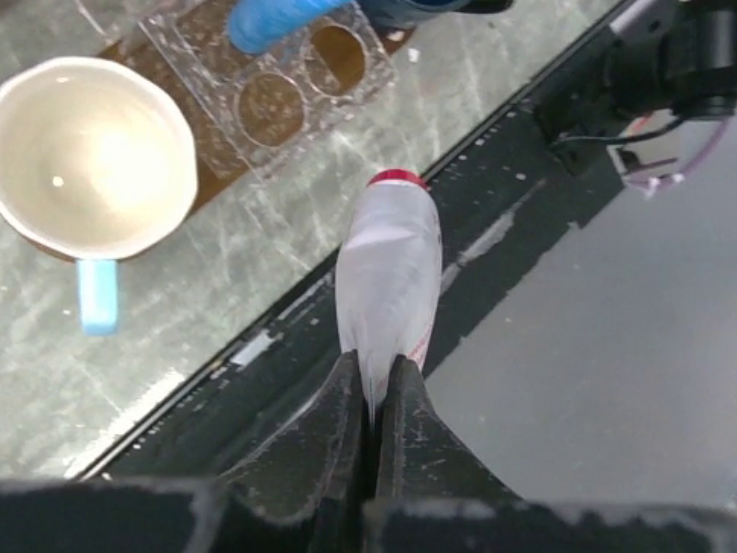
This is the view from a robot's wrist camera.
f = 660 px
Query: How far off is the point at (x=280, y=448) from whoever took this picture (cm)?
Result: 9.1 cm or so.
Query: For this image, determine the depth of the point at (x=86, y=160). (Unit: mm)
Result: Roughly 349 mm.
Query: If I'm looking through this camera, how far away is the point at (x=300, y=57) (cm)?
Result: The point at (x=300, y=57) sits about 34.6 cm away.
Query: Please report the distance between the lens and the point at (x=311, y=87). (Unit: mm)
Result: Looks like 350 mm.
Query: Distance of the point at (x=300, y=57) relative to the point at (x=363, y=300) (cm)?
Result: approx 23.5 cm
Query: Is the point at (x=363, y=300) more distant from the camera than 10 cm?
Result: Yes.
